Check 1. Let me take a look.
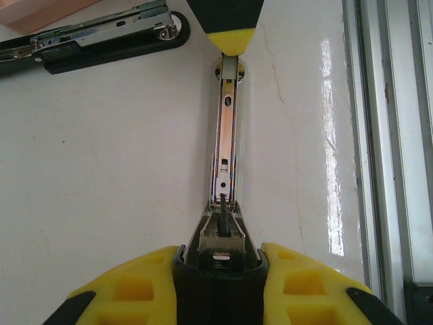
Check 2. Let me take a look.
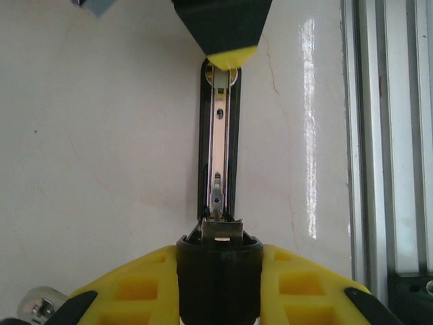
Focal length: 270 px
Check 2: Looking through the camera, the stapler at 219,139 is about 226 mm away.
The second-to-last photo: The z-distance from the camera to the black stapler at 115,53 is 263 mm.
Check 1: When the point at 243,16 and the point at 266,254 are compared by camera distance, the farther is the point at 243,16.
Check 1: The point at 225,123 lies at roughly 223 mm from the camera.
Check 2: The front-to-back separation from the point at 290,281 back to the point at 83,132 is 169 mm.
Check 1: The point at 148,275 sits 71 mm from the camera.
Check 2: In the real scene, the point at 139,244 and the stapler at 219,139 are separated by 119 mm, point to point.
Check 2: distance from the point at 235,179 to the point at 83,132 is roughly 143 mm
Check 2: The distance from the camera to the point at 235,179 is 240 mm.
